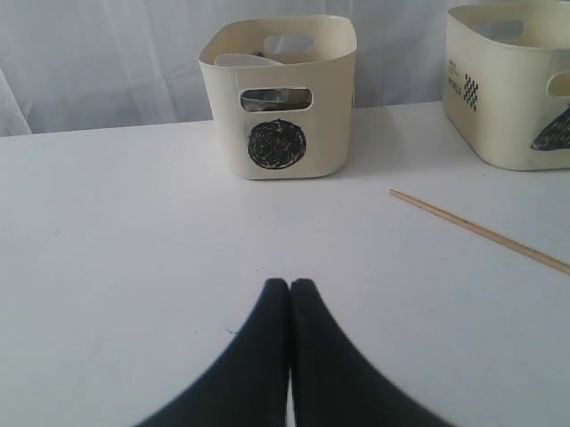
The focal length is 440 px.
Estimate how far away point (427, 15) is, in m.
0.71
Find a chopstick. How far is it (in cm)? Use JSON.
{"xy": [547, 260], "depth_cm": 37.4}
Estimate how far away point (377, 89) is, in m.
0.76
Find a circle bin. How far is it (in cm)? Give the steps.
Location: (281, 115)
Endpoints: (210, 102), (352, 94)
Size in pixels = √((352 - 210)² + (102 - 94)²) = 142 px
Physical size ≈ 15.6 cm
Depth = focal length × physical size / size in pixels = 440 × 15.6 / 142 = 48.3 cm
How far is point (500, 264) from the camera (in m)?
0.38
